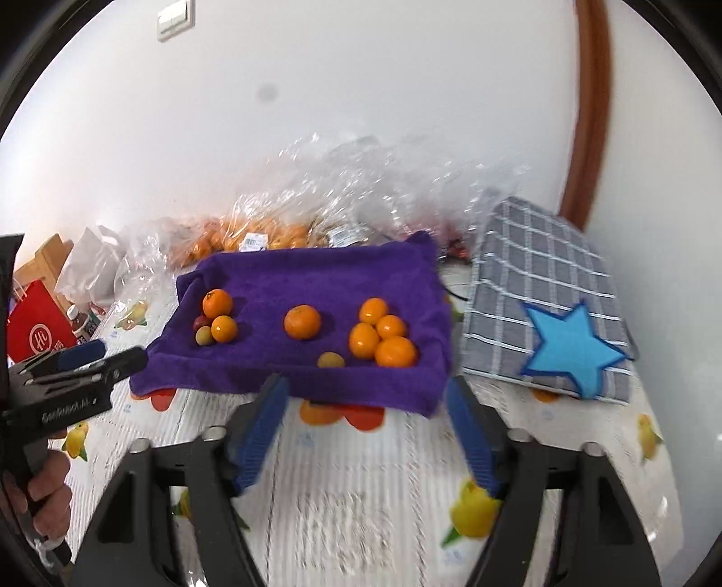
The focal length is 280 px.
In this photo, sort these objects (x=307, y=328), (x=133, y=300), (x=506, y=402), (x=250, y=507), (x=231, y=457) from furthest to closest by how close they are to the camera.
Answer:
(x=133, y=300), (x=307, y=328), (x=506, y=402), (x=250, y=507), (x=231, y=457)

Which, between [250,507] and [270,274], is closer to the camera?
[250,507]

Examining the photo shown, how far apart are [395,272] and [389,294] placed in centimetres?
4.0

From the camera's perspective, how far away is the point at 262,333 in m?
0.325

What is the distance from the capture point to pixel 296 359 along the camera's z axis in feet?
0.979

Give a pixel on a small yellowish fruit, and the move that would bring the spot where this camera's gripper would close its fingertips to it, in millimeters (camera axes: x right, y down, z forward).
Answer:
(330, 360), offset (-37, 17, 144)

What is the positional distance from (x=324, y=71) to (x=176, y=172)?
368 millimetres

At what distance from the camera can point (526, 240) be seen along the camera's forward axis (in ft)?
1.190

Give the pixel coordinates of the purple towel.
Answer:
(315, 280)

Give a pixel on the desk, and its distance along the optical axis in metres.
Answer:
(352,496), 0.195 metres

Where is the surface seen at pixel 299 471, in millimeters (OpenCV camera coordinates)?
(-59, 147, 212)

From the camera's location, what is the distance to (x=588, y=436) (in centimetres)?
20.3

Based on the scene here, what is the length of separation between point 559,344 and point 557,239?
0.624 ft

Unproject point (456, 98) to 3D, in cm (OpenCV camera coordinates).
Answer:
(16.1, -37.3, 37.5)

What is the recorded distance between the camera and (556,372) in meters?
0.243

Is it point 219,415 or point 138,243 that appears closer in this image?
point 219,415

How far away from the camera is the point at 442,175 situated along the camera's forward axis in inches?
13.24

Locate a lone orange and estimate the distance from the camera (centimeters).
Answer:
[302,322], 30.2 centimeters

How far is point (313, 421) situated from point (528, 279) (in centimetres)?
32.4

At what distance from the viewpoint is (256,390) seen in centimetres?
26.2

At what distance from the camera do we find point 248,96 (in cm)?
36.1
